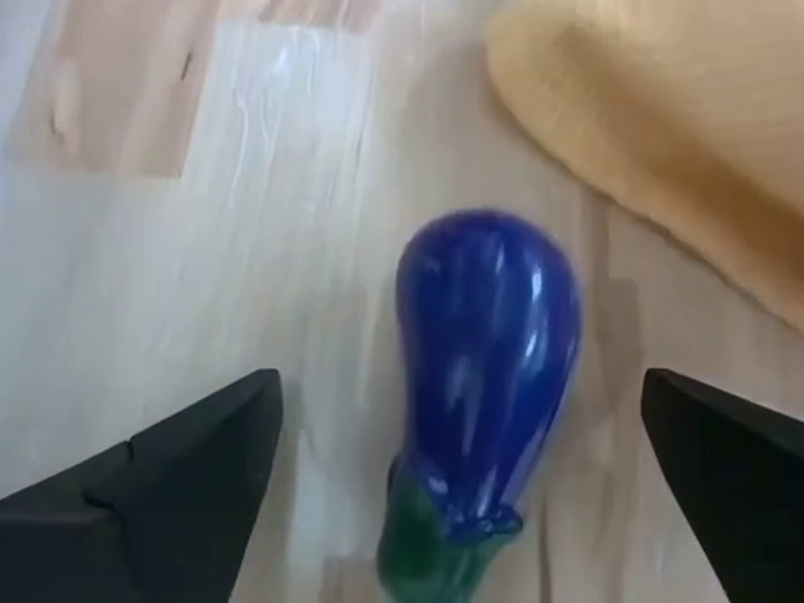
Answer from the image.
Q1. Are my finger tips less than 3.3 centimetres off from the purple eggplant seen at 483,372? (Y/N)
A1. Y

